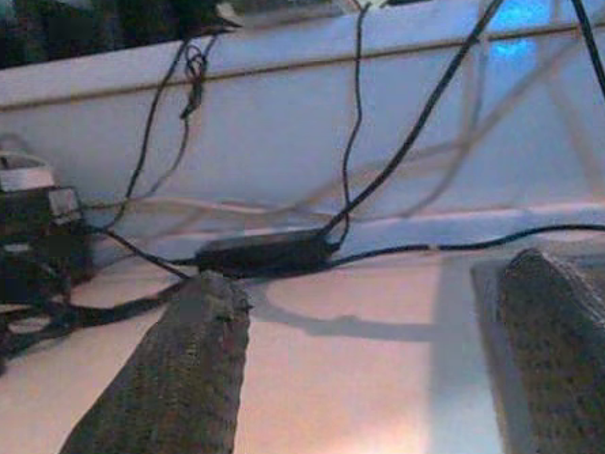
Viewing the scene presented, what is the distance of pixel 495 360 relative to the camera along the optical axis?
30.7cm

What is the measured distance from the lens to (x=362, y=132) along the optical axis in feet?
1.775

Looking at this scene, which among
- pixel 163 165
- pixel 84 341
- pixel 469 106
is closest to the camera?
pixel 84 341

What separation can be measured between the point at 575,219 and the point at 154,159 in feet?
1.453

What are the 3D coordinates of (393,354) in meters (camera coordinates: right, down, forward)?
(0.058, 0.081, 0.339)

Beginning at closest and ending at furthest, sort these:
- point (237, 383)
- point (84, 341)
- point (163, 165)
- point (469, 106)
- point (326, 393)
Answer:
point (237, 383) → point (326, 393) → point (84, 341) → point (469, 106) → point (163, 165)

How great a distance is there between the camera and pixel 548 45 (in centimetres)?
48.8

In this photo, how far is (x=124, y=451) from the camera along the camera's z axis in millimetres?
61

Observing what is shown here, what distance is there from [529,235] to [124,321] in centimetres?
38.8

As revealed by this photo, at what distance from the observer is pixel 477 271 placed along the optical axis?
0.471m

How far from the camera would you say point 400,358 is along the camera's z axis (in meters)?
0.331

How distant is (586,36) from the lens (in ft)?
1.369

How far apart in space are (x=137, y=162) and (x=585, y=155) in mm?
462

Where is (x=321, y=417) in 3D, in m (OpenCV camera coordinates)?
(0.010, 0.098, 0.273)

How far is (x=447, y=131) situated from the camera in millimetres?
528

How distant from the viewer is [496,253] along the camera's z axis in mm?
517

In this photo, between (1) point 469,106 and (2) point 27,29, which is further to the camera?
(2) point 27,29

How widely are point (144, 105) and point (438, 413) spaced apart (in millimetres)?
466

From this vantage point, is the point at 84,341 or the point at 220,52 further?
the point at 220,52

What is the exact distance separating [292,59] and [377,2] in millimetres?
115

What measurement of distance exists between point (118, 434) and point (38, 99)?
643 millimetres

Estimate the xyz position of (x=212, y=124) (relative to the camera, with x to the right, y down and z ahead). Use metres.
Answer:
(-0.093, -0.106, 0.585)

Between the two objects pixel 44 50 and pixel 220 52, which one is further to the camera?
pixel 44 50
